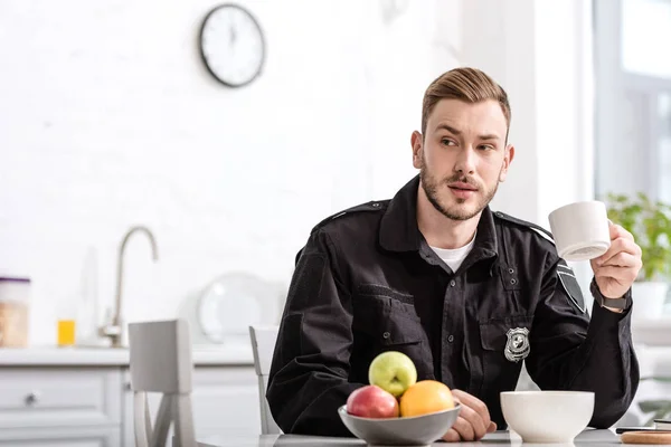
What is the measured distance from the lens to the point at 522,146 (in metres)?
3.84

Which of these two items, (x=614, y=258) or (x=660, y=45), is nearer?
(x=614, y=258)

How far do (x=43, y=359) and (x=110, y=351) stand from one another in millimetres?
202

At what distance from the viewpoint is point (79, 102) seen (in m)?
3.45

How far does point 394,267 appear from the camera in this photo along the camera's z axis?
1.89 metres

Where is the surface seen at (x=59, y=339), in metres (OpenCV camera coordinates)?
(-0.92, 0.38, 3.27)

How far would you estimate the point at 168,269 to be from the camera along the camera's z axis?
11.7 ft

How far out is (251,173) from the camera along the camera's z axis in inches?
147

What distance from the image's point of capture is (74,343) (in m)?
3.32

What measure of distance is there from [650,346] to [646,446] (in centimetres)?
217

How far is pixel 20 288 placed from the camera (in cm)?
315

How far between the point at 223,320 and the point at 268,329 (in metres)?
1.49

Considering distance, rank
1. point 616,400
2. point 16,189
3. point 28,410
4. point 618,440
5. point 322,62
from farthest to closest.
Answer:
point 322,62 > point 16,189 > point 28,410 > point 616,400 > point 618,440

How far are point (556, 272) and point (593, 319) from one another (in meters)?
0.24

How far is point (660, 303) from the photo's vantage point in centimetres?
352

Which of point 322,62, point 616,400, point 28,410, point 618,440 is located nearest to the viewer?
point 618,440

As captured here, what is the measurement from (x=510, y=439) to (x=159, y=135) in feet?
7.76

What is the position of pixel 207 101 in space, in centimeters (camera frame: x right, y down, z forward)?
(-48, -46, 368)

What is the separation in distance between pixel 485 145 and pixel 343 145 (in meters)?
2.10

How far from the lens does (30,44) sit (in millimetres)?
3375

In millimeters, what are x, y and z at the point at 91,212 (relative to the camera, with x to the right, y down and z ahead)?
(-853, -37, 3430)

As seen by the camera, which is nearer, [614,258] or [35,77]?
[614,258]
